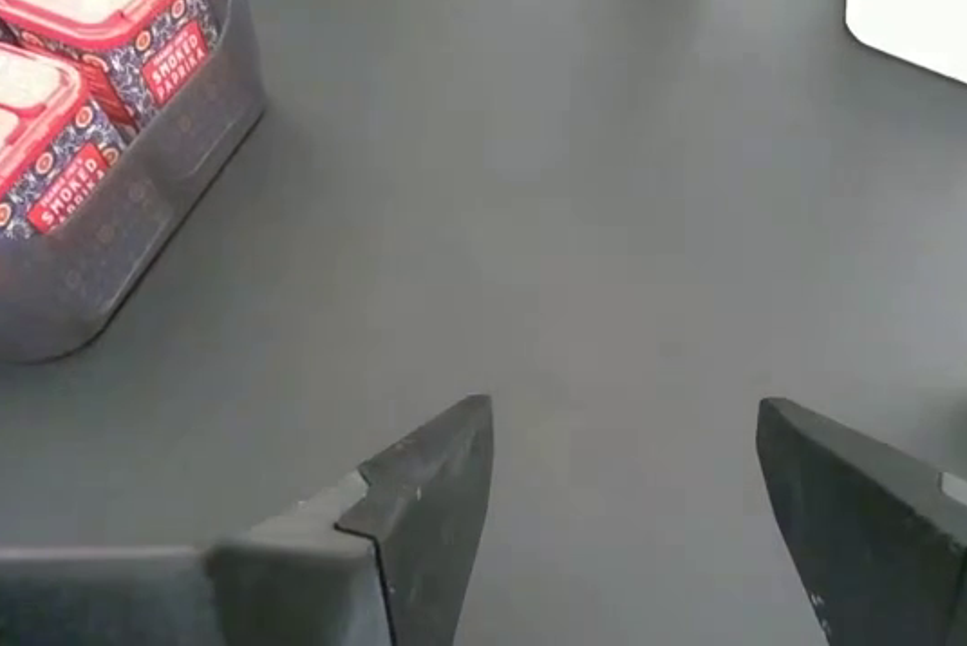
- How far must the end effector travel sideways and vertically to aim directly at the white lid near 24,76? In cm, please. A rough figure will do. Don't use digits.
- nineteen centimetres to the left and six centimetres up
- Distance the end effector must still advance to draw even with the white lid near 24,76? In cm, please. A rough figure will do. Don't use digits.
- twelve centimetres
